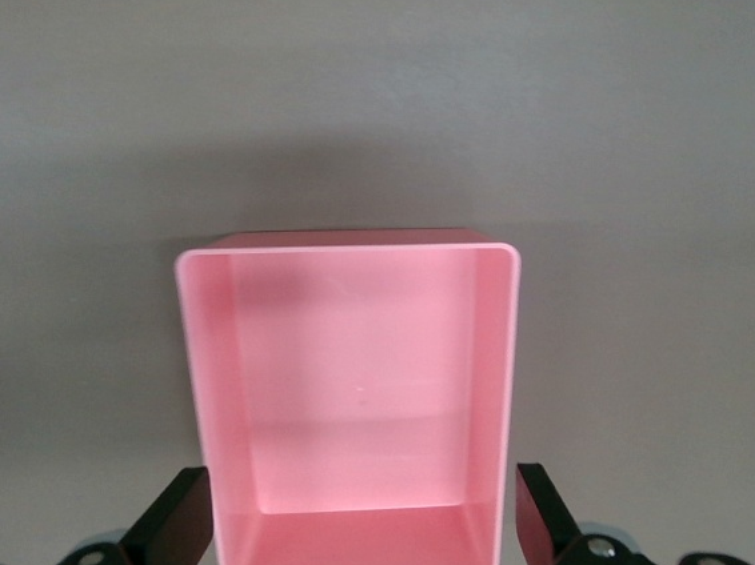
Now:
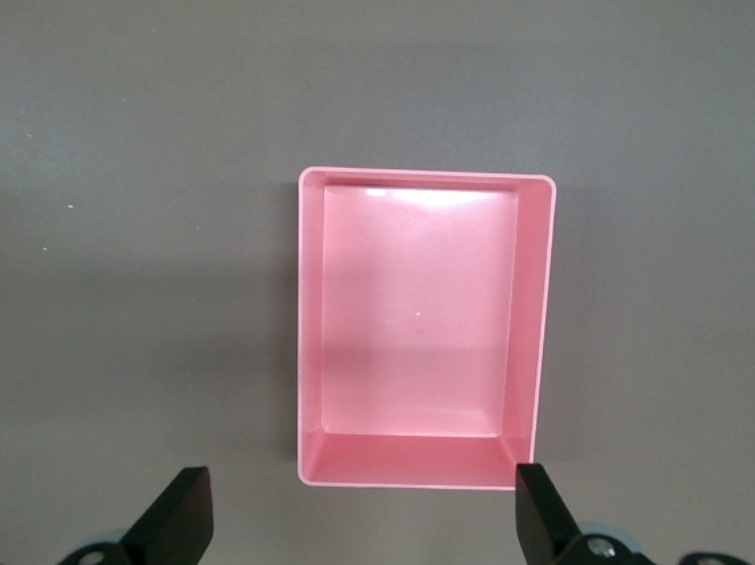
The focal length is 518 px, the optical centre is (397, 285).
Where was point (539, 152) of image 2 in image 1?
[499, 186]
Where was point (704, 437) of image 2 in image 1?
[689, 485]
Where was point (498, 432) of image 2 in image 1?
[461, 499]
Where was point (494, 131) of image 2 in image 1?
[440, 162]
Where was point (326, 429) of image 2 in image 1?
[263, 510]
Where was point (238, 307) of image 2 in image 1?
[141, 390]
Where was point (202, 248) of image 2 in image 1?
[84, 326]
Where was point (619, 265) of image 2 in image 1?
[597, 314]
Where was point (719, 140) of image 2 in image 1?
[722, 159]
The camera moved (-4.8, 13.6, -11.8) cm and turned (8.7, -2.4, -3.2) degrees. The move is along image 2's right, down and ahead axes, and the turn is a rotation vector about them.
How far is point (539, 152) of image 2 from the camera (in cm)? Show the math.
In image 1: (499, 186)
Lens distortion: small
With the camera's turn undone = (499, 186) rotated by (-8.7, 2.4, 3.2) degrees = (523, 272)
Parallax in y = 272 - 152 = 120 px
Pixels from centre = 272 - 285 = -13 px
Depth = (focal length · move down - pixels from centre · move ahead) / parallax = (518 · 13.6 - (-13) · (-11.8)) / 120 = (7044.8 - 153.4) / 120 = 6891.4 / 120 = 57.4 cm
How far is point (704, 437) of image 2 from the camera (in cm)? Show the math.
In image 1: (689, 485)
Lens distortion: small
With the camera's turn undone = (689, 485) rotated by (-8.7, 2.4, 3.2) degrees = (728, 608)
Parallax in y = 608 - 437 = 171 px
Pixels from centre = 608 - 285 = 323 px
Depth = (focal length · move down - pixels from centre · move ahead) / parallax = (518 · 13.6 - 323 · (-11.8)) / 171 = (7044.8 - (-3811.4)) / 171 = 10856.2 / 171 = 63.5 cm
